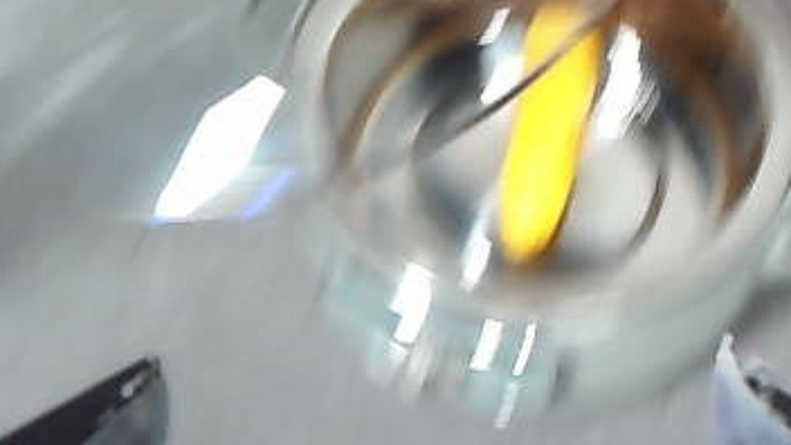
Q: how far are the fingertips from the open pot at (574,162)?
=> 14.6 inches
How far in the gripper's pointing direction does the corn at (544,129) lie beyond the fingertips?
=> 13.9 inches
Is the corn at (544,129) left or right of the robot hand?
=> right
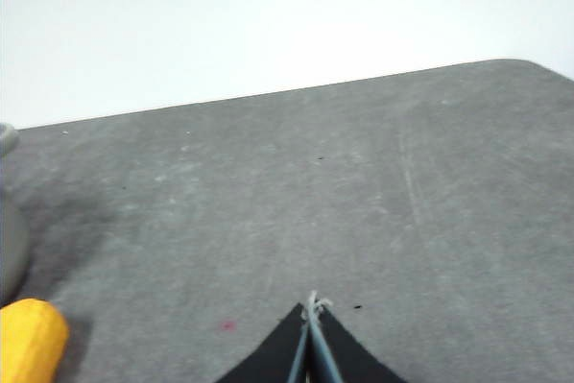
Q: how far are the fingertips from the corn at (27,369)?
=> 8.1 inches
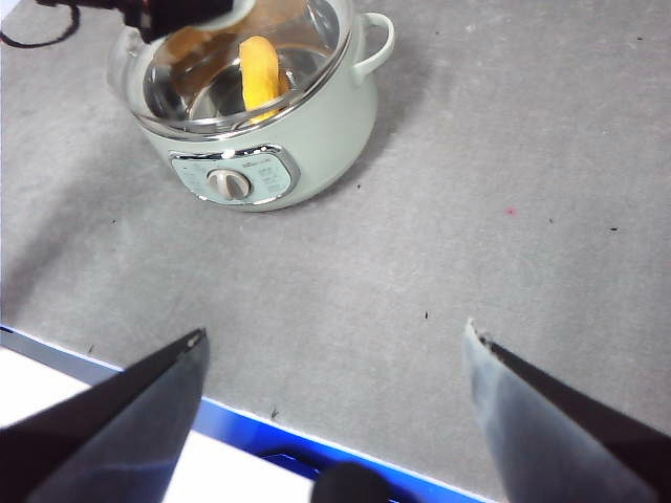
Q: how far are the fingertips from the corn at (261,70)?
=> 17.4 inches
